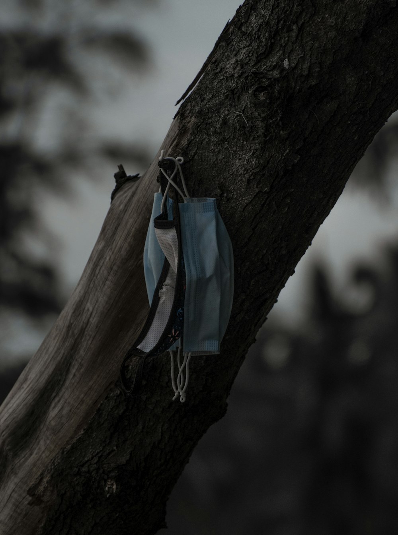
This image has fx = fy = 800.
20 cm: is the hanging face mask at <182, 279> wider than that? Reply YES or NO.
NO.
Give the true size of the hanging face mask at <182, 279> along its longest axis. No need to be exact.
26 cm.
Guess how far the hanging face mask at <182, 279> is from the lens. No need to be exact.
88 cm.
